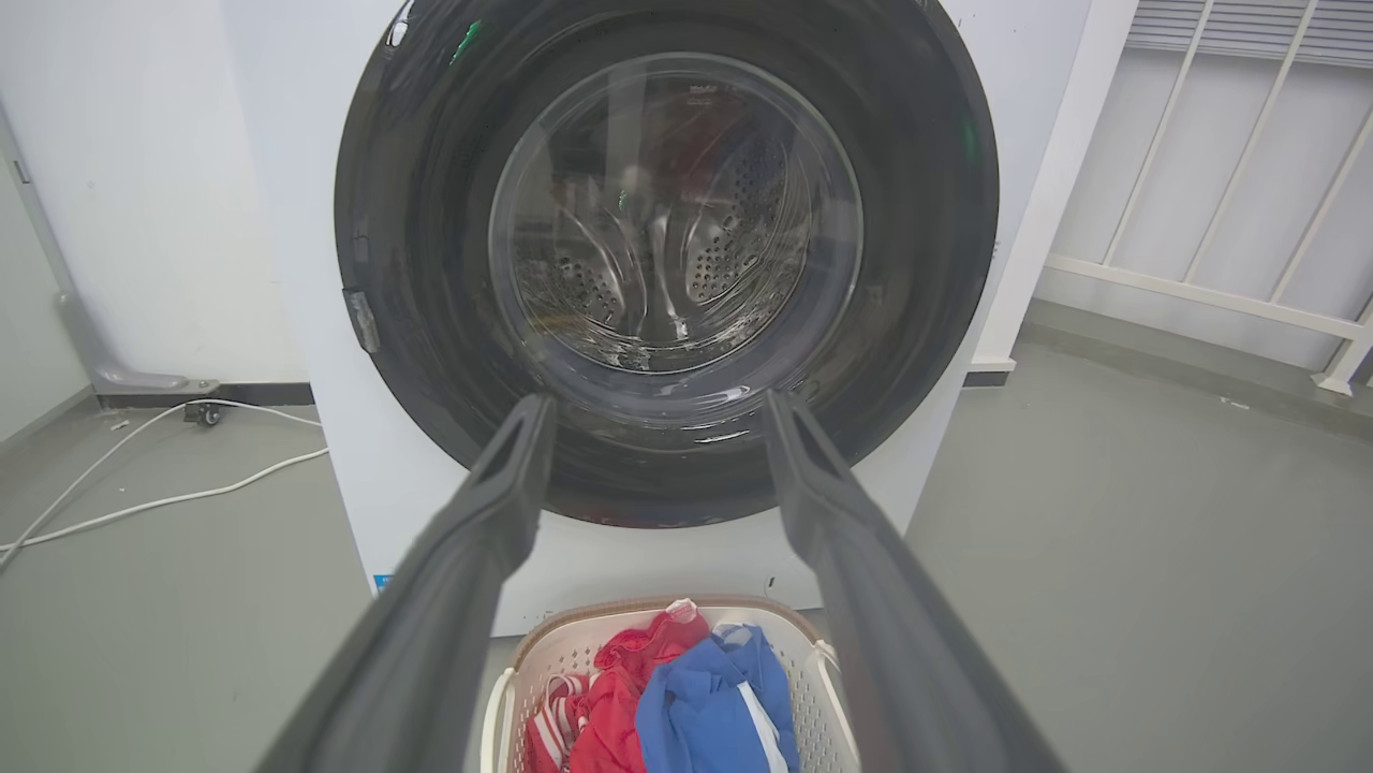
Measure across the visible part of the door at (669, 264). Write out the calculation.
True size: about 47.8 cm
Opposite edges: (339, 264), (987, 264)
Size in the image = 987 - 339 = 648 px
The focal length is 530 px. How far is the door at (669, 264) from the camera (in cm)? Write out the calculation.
Distance = focal length * true size / size in the image = 530 * 47.8 / 648 = 39.1 cm
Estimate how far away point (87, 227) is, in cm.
84.0
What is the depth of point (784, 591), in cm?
65.0
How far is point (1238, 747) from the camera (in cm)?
56.1
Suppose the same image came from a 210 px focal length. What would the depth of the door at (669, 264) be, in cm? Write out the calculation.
Distance = focal length * true size / size in the image = 210 * 47.8 / 648 = 15.5 cm
